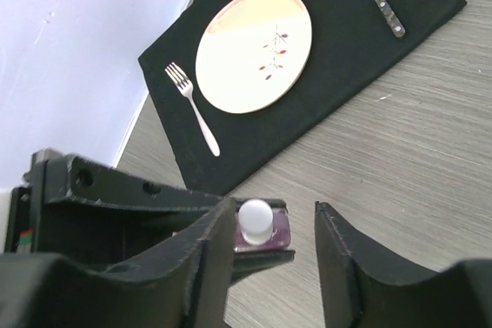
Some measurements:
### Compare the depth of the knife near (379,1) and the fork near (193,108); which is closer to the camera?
The knife.

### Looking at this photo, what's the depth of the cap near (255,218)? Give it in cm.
~15.3 cm.

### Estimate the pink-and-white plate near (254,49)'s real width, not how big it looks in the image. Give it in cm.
~20.8 cm.

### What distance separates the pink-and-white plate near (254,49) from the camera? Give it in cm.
~53.3 cm.

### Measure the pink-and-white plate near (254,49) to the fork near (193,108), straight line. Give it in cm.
~14.1 cm.

